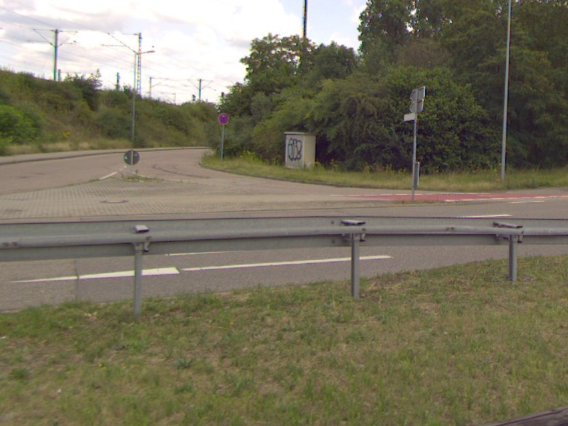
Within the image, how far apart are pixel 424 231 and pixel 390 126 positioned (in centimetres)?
2655

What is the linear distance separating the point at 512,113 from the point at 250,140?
58.2 ft

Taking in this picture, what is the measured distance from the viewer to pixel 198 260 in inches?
370

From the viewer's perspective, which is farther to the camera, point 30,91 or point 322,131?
point 30,91

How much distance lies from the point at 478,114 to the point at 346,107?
7671 millimetres

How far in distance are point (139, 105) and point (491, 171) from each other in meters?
60.2

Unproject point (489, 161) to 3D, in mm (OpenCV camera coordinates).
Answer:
(10976, -2588, 33914)

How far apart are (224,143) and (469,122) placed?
17833 mm

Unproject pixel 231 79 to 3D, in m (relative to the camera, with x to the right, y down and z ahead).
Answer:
(-4.19, -10.80, 56.40)

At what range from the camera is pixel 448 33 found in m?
39.4

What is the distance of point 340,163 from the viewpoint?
34566 millimetres

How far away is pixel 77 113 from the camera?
6224 cm

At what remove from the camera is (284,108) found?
39684 mm

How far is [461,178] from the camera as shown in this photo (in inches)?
1124

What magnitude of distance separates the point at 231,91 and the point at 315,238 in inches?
1738

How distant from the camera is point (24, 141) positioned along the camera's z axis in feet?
142

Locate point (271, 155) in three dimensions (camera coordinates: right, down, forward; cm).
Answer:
(-68, -347, 4212)

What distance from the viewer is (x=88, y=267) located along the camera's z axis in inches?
359

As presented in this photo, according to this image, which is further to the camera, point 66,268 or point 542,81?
point 542,81

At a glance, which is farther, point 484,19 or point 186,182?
point 484,19

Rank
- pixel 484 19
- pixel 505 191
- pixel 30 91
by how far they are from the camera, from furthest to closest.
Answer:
pixel 30 91 > pixel 484 19 > pixel 505 191

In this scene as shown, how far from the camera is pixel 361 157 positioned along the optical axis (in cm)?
3383

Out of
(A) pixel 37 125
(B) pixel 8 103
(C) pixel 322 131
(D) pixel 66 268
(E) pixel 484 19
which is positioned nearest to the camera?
(D) pixel 66 268
